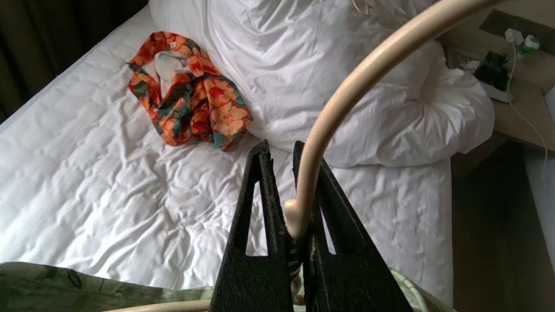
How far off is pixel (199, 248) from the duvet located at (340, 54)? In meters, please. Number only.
0.548
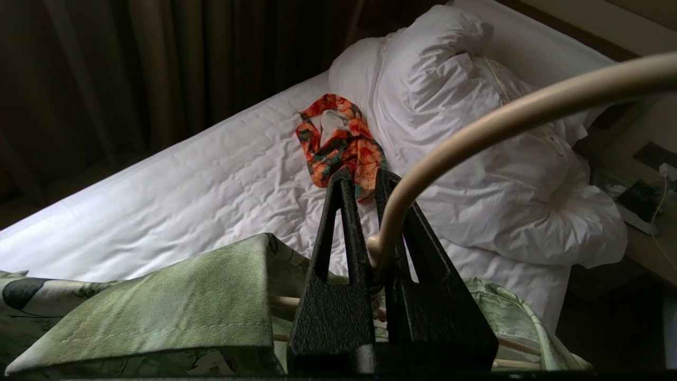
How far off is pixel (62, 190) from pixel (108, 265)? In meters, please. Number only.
1.172
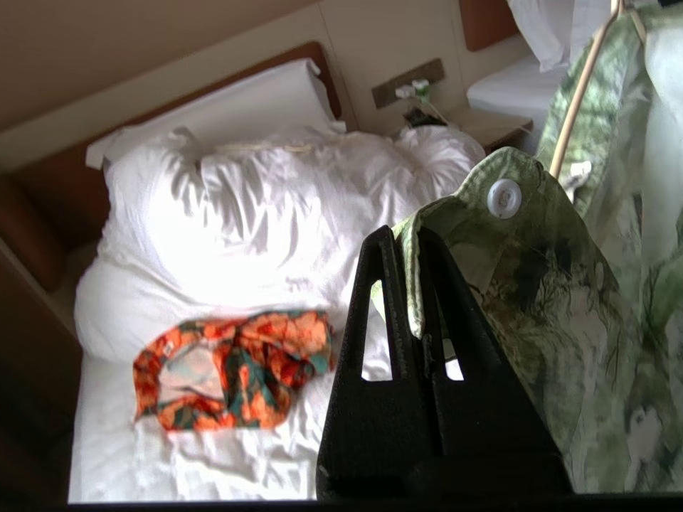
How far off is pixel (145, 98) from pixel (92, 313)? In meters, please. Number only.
0.774
